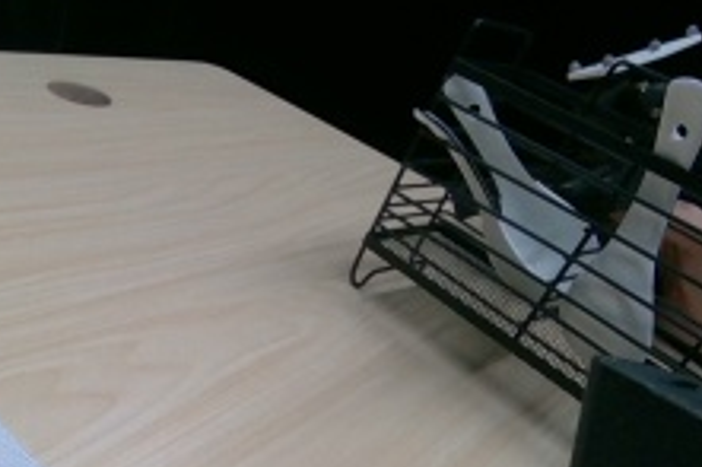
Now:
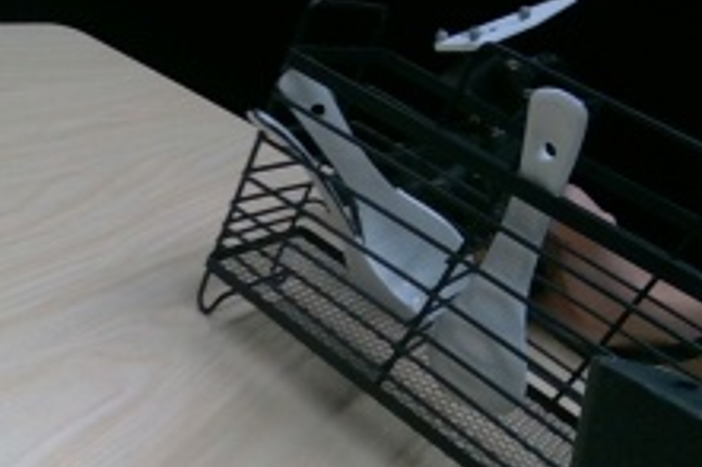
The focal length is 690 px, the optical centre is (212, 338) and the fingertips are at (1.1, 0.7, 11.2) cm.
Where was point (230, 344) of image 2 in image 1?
[379, 311]
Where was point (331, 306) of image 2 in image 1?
[473, 283]
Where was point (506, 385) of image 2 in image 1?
[635, 334]
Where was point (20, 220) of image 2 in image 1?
[200, 204]
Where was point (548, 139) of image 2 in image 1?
[681, 120]
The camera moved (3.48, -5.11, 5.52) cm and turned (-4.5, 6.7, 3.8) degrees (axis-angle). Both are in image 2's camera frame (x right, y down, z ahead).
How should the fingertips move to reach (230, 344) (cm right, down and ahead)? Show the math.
Match in image 1: (379, 311)
Lens distortion: small
Without the rotation = (379, 311) rotated by (4.5, -6.7, -3.8) degrees = (293, 249)
Disparity in y = 249 − 344 = -95 px
Pixels from centre = 249 − 338 = -89 px
Depth = (focal length × move down − pixels from centre × move ahead) ÷ disparity = (690 × (-5.11) − (-89) × 5.52) ÷ (-95) = (-3525.9 − (-491.28)) ÷ (-95) = -3034.62 ÷ (-95) = 31.9 cm
Right of the camera = (x − centre x) × depth ÷ focal length = (230 − 212) × 31.9 ÷ 690 = 0.8 cm
Down from the camera = (y − centre y) × depth ÷ focal length = (344 − 338) × 31.9 ÷ 690 = 0.3 cm
Offset = (right, down, depth) − fingertips = (0.8, 0.3, 31.9) − (1.1, 0.7, 11.2) = (-0.3, -0.4, 20.7) cm
Between the fingers? no
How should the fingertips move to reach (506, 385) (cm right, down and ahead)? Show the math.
Match in image 1: (635, 334)
Lens distortion: small
Without the rotation = (635, 334) rotated by (4.5, -6.7, -3.8) degrees = (530, 258)
Disparity in y = 258 − 385 = -127 px
Pixels from centre = 258 − 338 = -80 px
Depth = (focal length × move down − pixels from centre × move ahead) ÷ disparity = (690 × (-5.11) − (-80) × 5.52) ÷ (-127) = (-3525.9 − (-441.6)) ÷ (-127) = -3084.3 ÷ (-127) = 24.3 cm
Right of the camera = (x − centre x) × depth ÷ focal length = (506 − 212) × 24.3 ÷ 690 = 10.4 cm
Down from the camera = (y − centre y) × depth ÷ focal length = (385 − 338) × 24.3 ÷ 690 = 1.7 cm
Offset = (right, down, depth) − fingertips = (10.4, 1.7, 24.3) − (1.1, 0.7, 11.2) = (9.3, 1.0, 13.1) cm
Between the fingers? no
